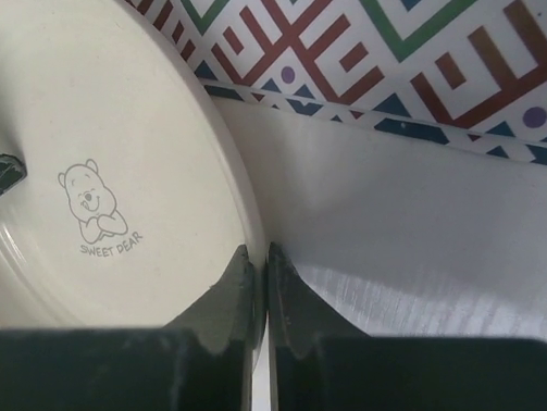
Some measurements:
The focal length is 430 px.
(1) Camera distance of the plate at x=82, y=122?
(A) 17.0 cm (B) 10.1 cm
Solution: A
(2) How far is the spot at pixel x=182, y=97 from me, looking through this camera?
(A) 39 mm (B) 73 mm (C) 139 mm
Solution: C
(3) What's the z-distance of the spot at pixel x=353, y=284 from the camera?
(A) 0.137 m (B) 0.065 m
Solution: A
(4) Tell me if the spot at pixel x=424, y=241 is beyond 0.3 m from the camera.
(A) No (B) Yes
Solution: A
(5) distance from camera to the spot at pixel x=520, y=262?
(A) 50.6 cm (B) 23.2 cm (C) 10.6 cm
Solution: C
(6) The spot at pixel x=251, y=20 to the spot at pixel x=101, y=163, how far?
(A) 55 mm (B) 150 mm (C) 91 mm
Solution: C
